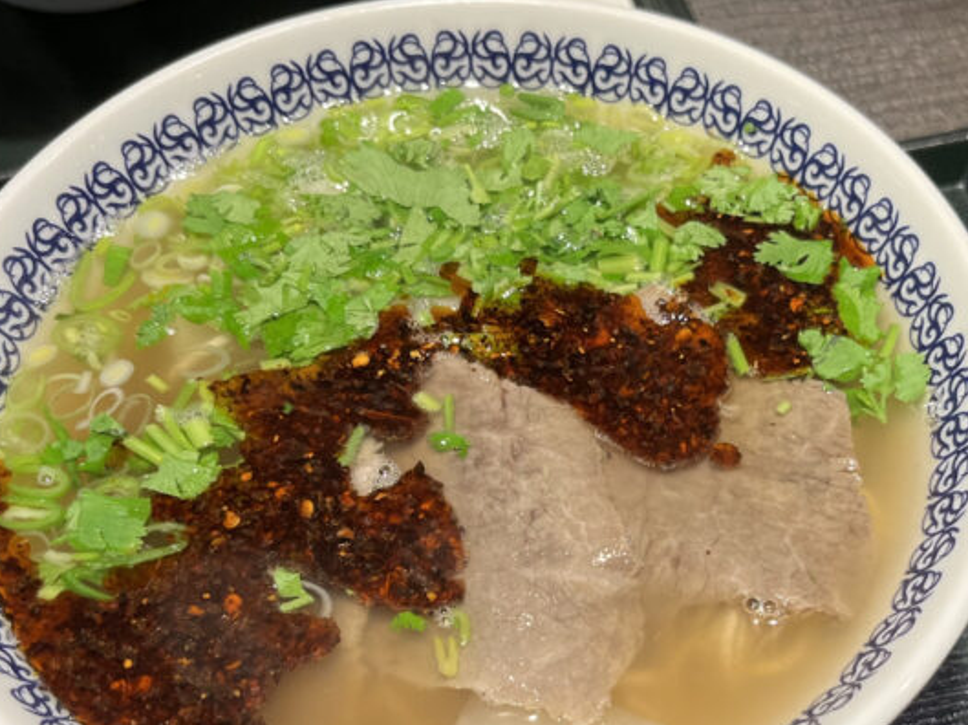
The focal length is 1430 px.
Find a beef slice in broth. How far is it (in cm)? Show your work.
Location: (533, 550)
Edges: (487, 370), (566, 720)
Span in pixels = sqrt((566 - 487)**2 + (720 - 370)**2) = 359 px
Actual span ~ 7.2 cm
Distance = focal length * actual span / span in pixels = 1430 * 7.2 / 359 = 28.7 cm
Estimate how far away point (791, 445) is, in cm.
30.0
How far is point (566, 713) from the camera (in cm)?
27.6
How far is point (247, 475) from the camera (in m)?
0.286
